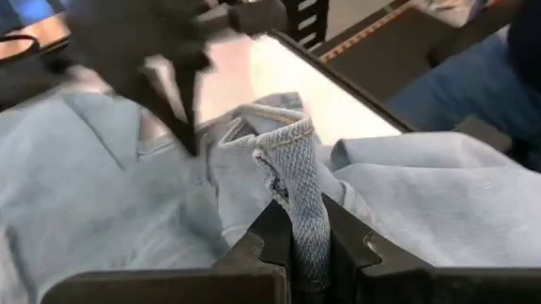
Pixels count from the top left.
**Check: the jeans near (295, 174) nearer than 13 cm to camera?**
yes

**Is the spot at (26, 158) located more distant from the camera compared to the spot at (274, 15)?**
yes

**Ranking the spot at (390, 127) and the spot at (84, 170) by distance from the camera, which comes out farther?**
the spot at (390, 127)

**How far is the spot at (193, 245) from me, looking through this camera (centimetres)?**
24 cm

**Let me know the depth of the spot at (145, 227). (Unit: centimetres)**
25 cm

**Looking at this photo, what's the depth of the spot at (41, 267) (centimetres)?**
25 cm

